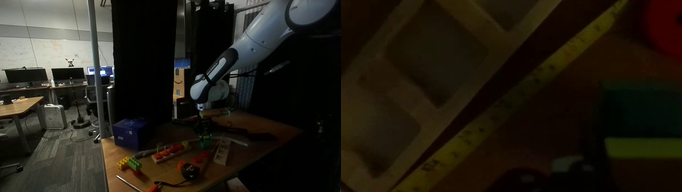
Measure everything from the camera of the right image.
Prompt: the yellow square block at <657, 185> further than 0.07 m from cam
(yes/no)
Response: Yes

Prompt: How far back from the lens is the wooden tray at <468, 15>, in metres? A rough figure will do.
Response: Depth: 0.19 m.

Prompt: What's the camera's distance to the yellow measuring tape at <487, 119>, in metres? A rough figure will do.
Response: Approximately 0.21 m.

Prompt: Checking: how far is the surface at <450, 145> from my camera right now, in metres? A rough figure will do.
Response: I'd estimate 0.22 m.

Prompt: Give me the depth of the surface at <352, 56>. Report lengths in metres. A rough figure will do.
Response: 0.22 m, roughly.

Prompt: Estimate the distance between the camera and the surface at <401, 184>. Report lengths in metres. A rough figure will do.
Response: 0.23 m, roughly.

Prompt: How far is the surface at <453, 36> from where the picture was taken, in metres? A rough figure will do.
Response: The camera is 0.21 m from the surface at <453, 36>.

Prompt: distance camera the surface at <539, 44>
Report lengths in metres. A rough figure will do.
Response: About 0.21 m.

